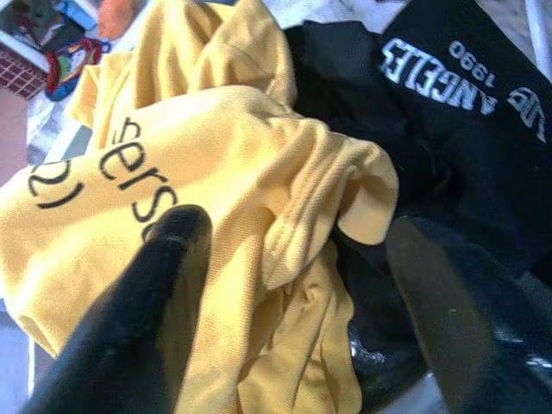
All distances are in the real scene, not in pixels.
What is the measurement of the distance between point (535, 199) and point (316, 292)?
0.13 metres

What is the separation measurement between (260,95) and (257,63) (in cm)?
8.9

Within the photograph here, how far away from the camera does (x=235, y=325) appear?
0.15 meters

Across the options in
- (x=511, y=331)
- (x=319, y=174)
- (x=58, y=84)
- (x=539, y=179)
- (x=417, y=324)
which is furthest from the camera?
(x=58, y=84)

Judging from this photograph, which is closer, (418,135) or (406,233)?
(406,233)

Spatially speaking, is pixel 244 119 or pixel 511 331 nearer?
pixel 511 331

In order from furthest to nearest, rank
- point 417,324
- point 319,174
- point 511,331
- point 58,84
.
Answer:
point 58,84 → point 319,174 → point 417,324 → point 511,331

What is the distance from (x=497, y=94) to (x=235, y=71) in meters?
0.17

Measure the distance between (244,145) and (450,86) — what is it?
0.15 meters

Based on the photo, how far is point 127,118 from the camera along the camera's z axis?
8.16 inches

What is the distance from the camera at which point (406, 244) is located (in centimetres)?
9.4

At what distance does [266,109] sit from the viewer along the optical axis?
0.545 ft

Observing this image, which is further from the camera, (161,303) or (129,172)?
(129,172)

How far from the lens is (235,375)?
15.1 centimetres

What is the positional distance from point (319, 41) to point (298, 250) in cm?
19.6

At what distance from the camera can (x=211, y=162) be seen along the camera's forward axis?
0.544 feet

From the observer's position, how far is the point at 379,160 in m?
0.15

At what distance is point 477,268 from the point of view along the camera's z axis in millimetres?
69

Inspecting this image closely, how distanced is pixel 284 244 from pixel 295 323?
7.5 cm

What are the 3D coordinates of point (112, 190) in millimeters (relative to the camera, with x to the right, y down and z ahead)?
(-81, -8, 174)

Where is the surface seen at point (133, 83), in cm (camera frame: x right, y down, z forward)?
(-10.0, -8.5, 24.4)

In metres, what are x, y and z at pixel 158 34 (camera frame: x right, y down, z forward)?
(-0.087, -0.126, 0.257)

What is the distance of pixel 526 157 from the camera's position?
0.672 feet
